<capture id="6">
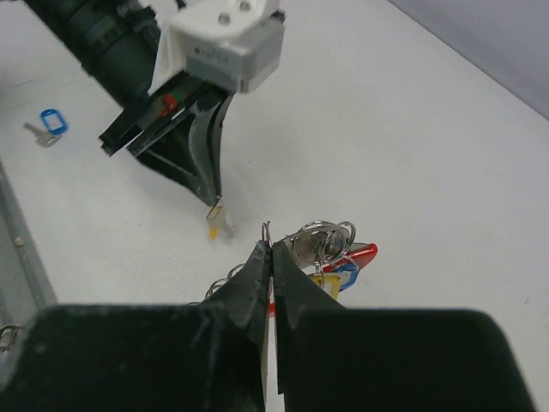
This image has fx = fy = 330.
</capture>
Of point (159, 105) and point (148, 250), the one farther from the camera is point (148, 250).
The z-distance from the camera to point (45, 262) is 34.1 cm.
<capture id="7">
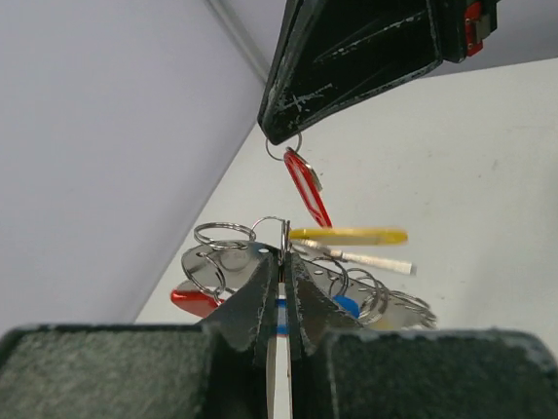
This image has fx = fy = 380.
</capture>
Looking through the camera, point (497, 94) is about 56.8 cm away.
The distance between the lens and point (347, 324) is 7.8 cm.
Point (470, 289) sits 42.3 cm from the camera.
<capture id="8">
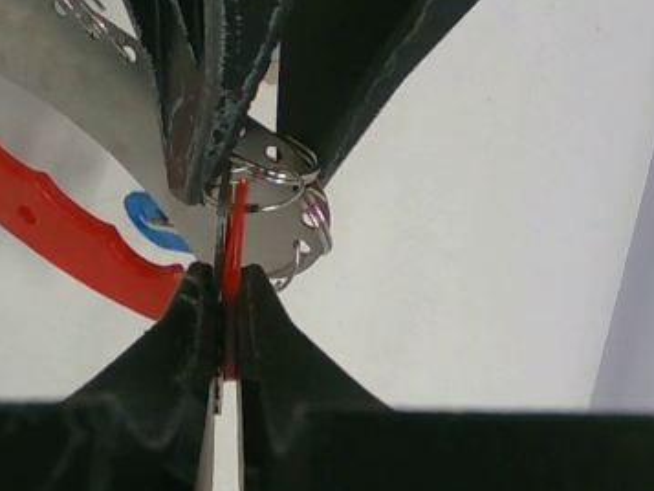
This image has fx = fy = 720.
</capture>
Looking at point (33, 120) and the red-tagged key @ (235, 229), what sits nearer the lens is the red-tagged key @ (235, 229).
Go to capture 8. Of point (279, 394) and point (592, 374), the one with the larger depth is point (592, 374).
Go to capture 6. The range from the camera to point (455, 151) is 46.7 cm.
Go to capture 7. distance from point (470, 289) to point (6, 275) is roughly 64.9 cm
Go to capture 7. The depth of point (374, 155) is 63.0 cm.
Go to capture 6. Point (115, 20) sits 19.9 cm from the camera.
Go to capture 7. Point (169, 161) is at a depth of 77.3 cm.
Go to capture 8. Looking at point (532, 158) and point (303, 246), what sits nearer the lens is point (303, 246).
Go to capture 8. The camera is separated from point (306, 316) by 36.6 cm.
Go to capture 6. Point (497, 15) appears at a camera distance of 52.9 cm.
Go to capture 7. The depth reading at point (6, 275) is 57.8 cm.
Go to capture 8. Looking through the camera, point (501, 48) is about 46.4 cm away.
